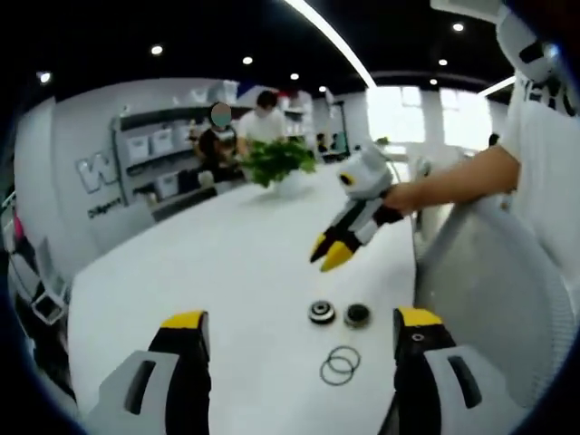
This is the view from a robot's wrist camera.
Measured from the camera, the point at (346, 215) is 304 mm away.
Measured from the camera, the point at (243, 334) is 267 mm away.
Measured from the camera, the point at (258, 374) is 199 mm away.
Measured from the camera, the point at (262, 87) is 3219 mm away.
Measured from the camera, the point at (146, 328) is 261 mm away.
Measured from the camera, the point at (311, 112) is 4100 mm away.
